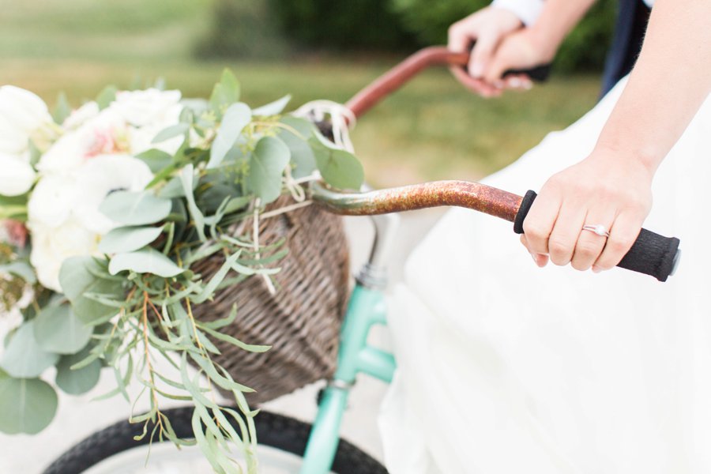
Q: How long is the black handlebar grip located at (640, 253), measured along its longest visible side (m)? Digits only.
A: 0.133
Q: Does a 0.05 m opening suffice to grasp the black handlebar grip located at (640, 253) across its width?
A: yes
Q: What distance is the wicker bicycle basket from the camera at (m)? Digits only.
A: 1.090
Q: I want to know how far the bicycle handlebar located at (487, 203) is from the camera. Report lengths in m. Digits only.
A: 0.929
